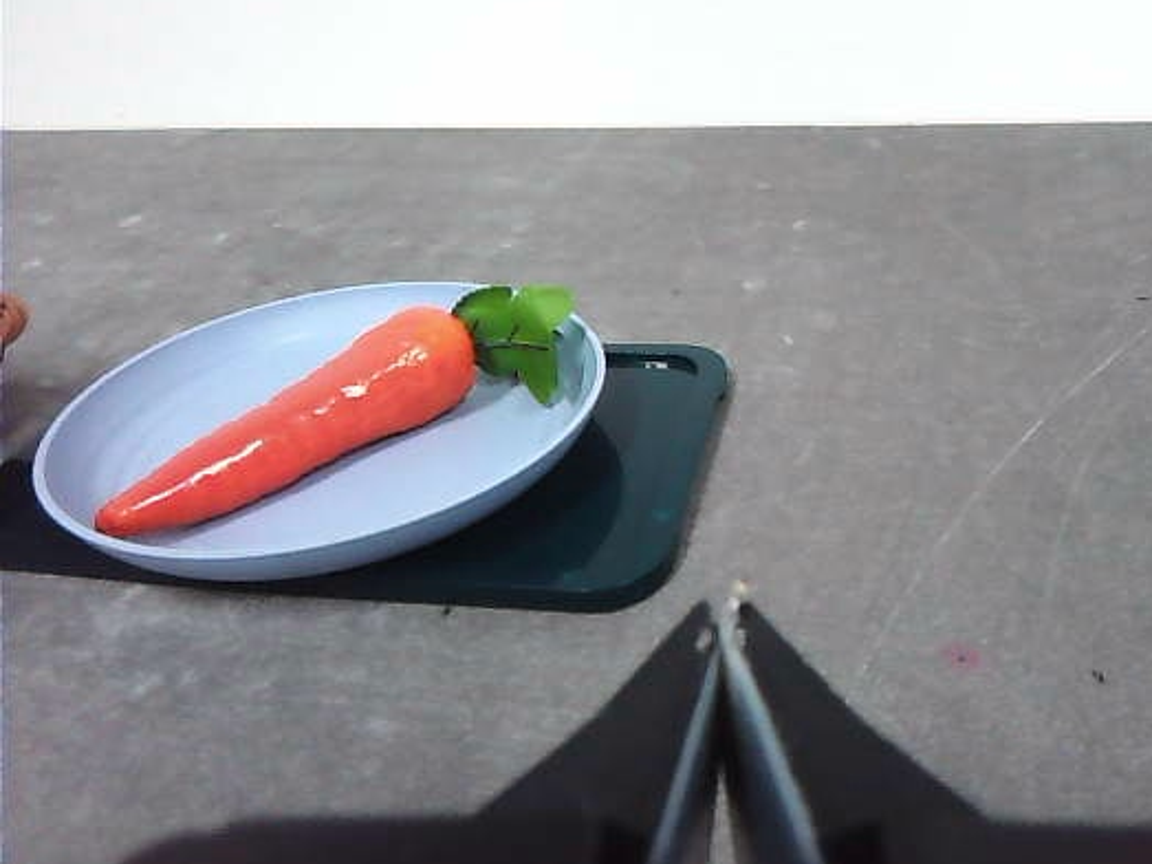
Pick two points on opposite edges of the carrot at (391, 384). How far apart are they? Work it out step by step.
Actual size ≈ 14.3 cm
Endpoints: (157, 467), (551, 328)
Size in the image = √((551 - 157)² + (467 - 328)²) = 418 px
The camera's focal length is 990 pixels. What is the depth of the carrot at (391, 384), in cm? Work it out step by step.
Depth = focal length × actual size / size in the image = 990 × 14.3 / 418 = 33.9 cm
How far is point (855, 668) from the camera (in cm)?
28.6
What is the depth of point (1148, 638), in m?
0.290
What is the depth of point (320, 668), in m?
0.297
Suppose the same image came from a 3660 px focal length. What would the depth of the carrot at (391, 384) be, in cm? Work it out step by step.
Depth = focal length × actual size / size in the image = 3660 × 14.3 / 418 = 125.2 cm
